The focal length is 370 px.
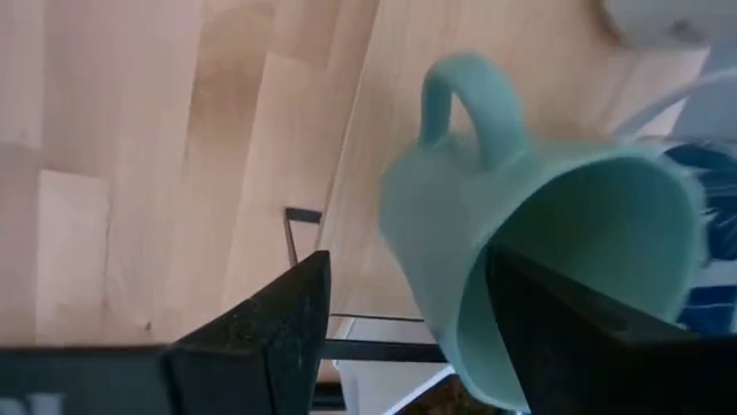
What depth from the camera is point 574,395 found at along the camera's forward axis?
68 millimetres

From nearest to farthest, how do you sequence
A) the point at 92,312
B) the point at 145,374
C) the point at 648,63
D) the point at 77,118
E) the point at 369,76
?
the point at 145,374
the point at 369,76
the point at 648,63
the point at 77,118
the point at 92,312

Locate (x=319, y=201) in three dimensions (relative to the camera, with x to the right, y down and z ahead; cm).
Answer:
(-4.4, -0.7, 34.2)

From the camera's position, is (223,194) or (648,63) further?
(223,194)

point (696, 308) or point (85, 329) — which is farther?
point (85, 329)

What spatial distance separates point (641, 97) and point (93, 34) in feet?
1.167

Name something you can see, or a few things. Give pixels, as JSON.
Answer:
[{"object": "teal mug", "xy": [519, 219]}]

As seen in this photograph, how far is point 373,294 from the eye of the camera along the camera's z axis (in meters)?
0.212

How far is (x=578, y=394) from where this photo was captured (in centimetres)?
6.7

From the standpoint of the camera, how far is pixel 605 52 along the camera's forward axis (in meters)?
0.197

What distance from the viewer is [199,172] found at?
306mm

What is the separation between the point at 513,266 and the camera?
0.090m

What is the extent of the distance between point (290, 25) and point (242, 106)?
0.073 m

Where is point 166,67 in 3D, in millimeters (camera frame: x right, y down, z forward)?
(-150, -105, 275)

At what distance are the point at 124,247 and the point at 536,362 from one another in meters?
0.333

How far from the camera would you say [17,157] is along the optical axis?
10.64 inches

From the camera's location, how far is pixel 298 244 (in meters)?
0.350

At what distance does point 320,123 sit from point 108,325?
259mm
